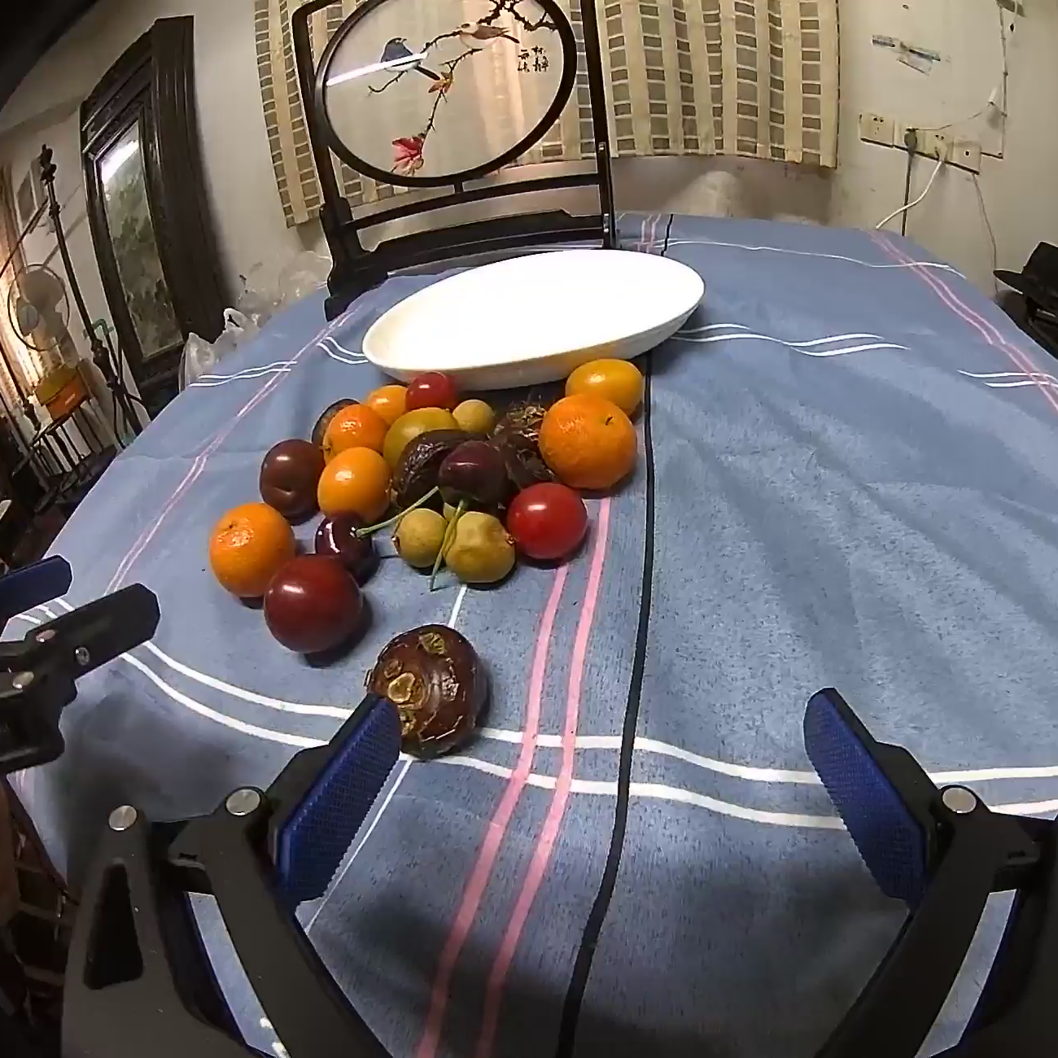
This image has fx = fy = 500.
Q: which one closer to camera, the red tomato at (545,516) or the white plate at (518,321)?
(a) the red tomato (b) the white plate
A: a
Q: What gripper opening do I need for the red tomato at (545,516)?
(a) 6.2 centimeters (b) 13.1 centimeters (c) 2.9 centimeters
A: c
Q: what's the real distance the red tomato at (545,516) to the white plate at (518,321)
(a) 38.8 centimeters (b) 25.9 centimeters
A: b
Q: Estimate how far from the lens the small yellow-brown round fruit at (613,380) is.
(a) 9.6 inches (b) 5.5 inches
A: a
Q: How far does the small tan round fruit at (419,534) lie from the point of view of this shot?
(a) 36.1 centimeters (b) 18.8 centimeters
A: b
